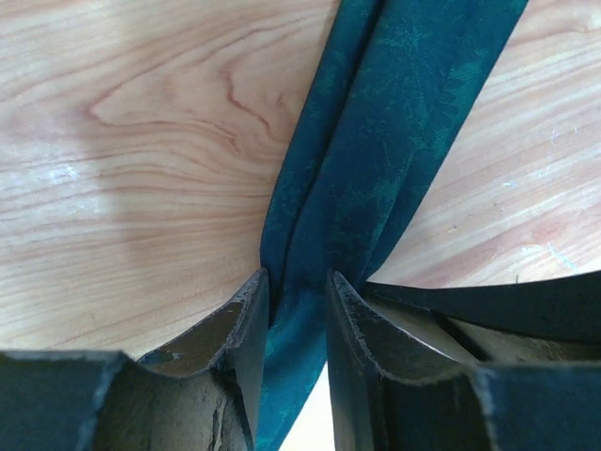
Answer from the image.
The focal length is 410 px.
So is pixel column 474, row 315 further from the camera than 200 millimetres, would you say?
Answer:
no
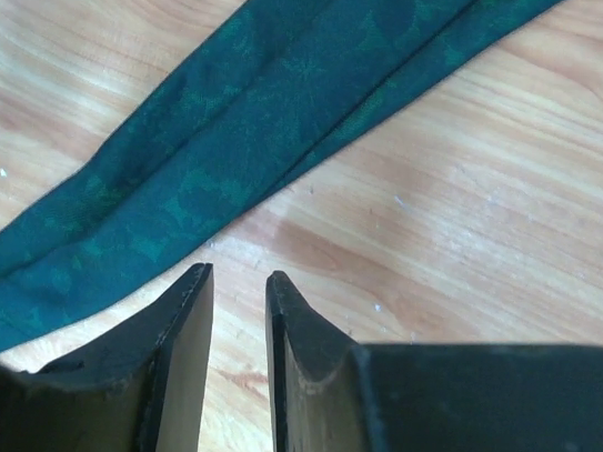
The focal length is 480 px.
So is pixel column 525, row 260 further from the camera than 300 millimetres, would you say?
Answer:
no
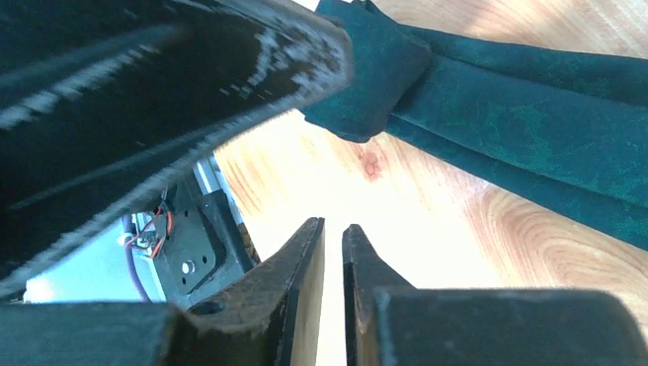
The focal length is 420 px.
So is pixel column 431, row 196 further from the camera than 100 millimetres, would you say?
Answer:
yes
